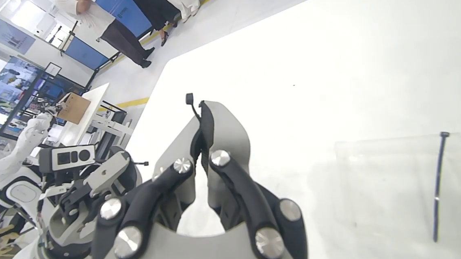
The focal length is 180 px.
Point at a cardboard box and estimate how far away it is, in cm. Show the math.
Location: (73, 104)
Edges: (65, 120), (78, 95)
Size in the image = √((78 - 65)² + (120 - 95)²) = 28 px
Real size ≈ 22.7 cm
Distance from the camera = focal length · real size / size in the image = 180 · 22.7 / 28 = 145.9 cm
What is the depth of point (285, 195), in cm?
26.6
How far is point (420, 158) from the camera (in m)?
0.196
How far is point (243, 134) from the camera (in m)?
0.100
